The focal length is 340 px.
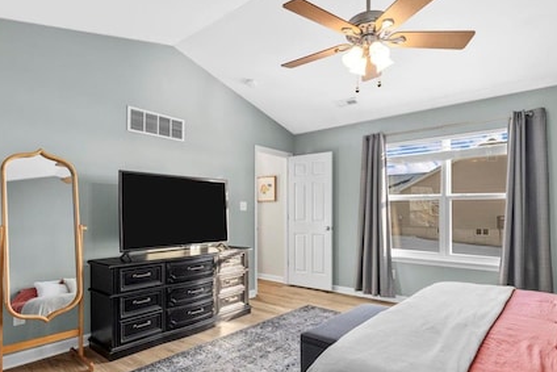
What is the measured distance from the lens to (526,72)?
3536 millimetres

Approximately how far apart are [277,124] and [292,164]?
683mm

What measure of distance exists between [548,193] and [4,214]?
488 cm

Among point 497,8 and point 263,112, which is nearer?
point 497,8

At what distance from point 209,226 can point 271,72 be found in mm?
1938

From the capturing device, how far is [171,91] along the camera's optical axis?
13.0 ft

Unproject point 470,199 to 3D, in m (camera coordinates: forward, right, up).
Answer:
(4.13, 2.32, -0.17)

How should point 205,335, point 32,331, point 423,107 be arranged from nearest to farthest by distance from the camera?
1. point 32,331
2. point 205,335
3. point 423,107

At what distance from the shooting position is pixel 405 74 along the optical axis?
12.4 ft

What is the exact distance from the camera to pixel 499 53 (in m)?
3.31

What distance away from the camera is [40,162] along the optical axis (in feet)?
9.05

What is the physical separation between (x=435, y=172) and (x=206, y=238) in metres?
2.99

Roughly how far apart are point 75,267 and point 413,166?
159 inches

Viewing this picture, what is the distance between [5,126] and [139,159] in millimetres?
1153

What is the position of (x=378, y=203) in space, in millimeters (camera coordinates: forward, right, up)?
(4582, 1348, -244)

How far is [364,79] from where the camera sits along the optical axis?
213 centimetres

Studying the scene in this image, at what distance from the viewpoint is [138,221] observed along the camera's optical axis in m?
3.22

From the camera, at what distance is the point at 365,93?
4285mm

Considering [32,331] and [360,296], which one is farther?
[360,296]

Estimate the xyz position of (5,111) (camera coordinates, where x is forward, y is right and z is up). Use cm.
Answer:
(275, -216, 58)

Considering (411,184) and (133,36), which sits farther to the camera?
(411,184)

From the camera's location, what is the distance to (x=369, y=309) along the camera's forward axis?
2.31m

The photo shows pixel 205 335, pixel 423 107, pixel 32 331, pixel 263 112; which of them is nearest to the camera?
pixel 32 331
